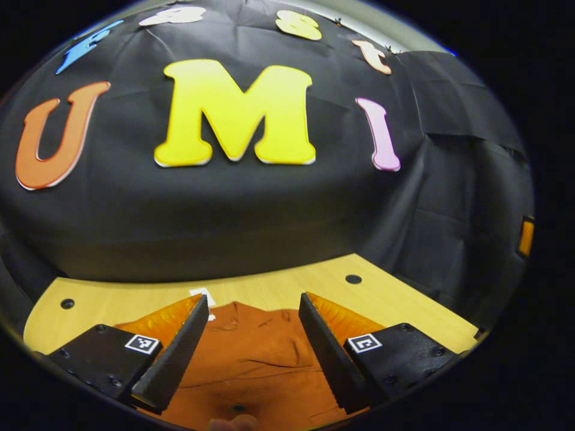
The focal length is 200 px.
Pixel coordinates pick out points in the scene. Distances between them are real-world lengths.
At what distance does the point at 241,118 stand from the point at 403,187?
2.132 feet

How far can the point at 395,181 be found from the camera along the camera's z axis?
0.625 meters

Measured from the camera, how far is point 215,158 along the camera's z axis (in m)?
0.355

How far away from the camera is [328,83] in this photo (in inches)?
17.35

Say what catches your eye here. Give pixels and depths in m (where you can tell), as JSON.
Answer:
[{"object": "rust-orange garment", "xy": [250, 359], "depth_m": 0.233}, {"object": "tabletop", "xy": [67, 303]}, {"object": "white tag", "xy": [209, 300]}, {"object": "wooden table", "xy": [403, 299], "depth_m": 0.409}]

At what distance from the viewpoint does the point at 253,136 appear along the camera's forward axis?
0.375 meters

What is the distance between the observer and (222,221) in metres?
0.398

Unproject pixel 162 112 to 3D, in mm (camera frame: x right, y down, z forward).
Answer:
(-250, -251, 282)

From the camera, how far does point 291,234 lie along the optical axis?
48.8 centimetres

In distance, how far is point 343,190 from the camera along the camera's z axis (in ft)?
1.683

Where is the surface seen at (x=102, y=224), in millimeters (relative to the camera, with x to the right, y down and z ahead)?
(-394, 19, 267)

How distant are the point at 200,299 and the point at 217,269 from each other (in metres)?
0.357

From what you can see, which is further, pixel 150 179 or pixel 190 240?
pixel 190 240

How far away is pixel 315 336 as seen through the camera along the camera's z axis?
9.5 cm

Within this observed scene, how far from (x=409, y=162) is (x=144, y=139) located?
2.867 ft

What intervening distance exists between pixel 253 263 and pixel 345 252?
325mm

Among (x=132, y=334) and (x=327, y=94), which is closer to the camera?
(x=132, y=334)

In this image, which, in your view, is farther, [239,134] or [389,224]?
[389,224]
